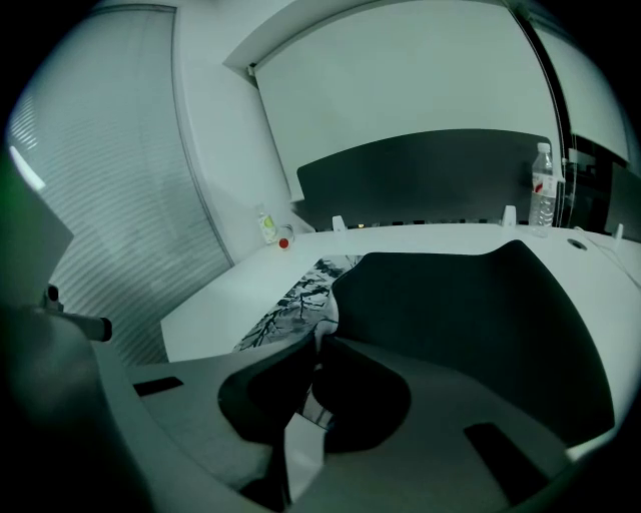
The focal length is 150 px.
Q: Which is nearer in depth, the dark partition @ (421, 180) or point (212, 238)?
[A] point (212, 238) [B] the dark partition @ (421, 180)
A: [B]
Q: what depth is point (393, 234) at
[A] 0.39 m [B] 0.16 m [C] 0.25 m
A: [A]
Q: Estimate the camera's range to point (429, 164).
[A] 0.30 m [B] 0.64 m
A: [A]
